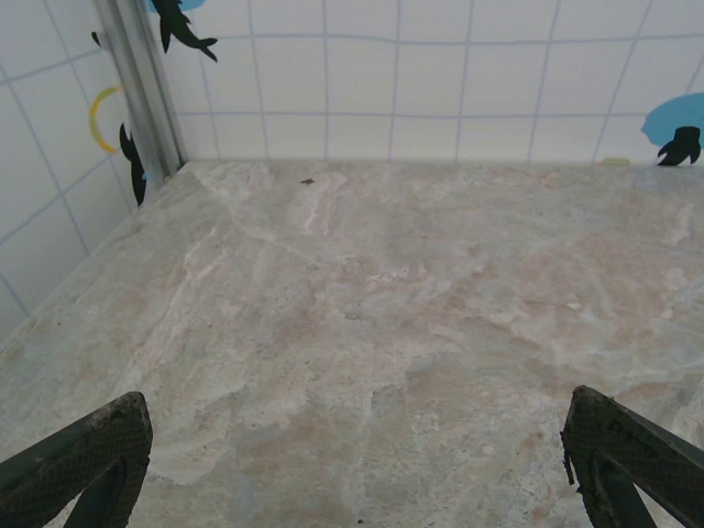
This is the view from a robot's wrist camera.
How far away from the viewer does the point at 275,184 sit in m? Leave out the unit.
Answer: 0.428
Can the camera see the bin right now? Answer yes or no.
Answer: no
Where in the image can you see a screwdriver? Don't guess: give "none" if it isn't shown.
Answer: none
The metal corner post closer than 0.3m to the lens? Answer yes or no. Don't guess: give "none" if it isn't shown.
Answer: no
